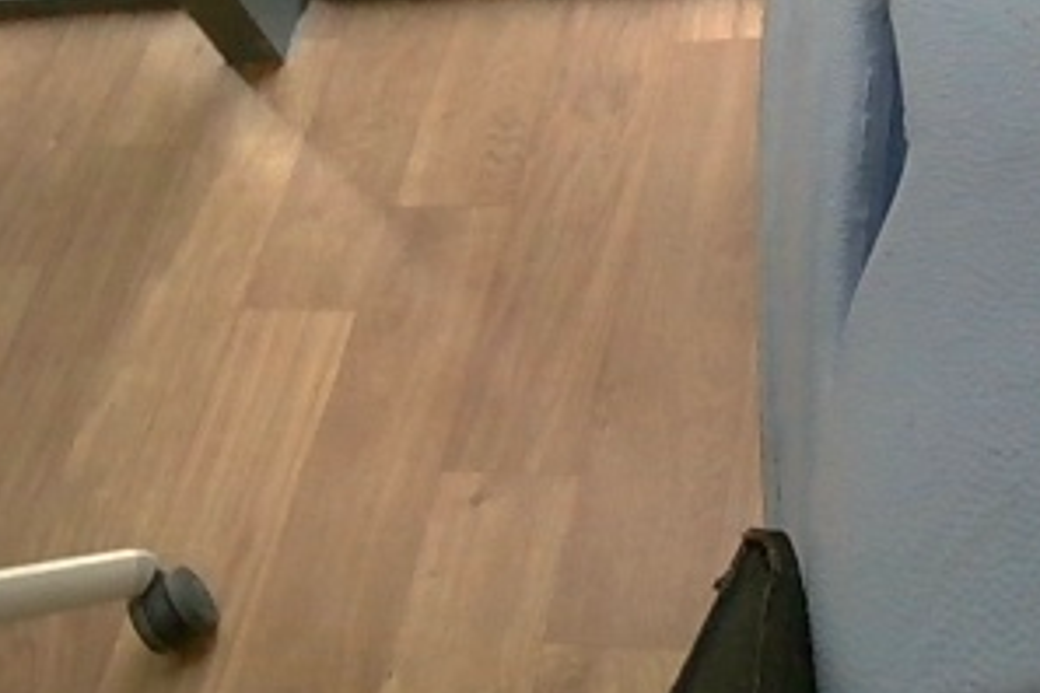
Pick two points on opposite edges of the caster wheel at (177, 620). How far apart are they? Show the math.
Real size ≈ 5.6 cm
Edges: (154, 574), (192, 649)
Size in the image = √((192 − 154)² + (649 − 574)²) = 84 px
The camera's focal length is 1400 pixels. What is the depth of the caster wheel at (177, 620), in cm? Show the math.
Depth = focal length × real size / size in the image = 1400 × 5.6 / 84 = 93.3 cm
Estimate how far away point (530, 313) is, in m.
1.001
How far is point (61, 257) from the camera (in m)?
1.152
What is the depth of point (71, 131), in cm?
125.0
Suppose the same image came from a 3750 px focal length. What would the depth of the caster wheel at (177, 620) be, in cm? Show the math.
Depth = focal length × real size / size in the image = 3750 × 5.6 / 84 = 250.0 cm
